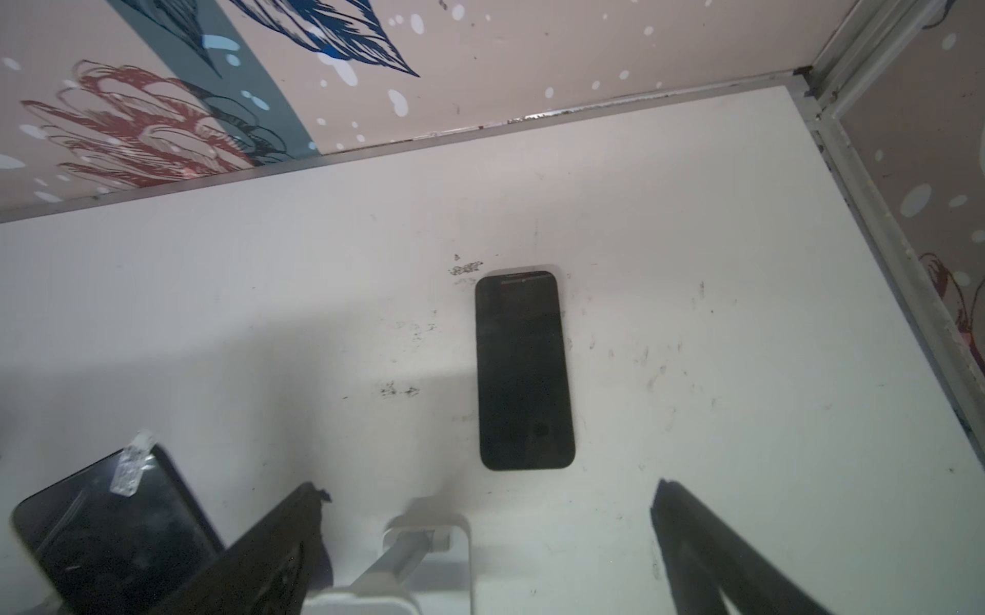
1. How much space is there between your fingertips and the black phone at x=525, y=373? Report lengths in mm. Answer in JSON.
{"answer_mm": 182}
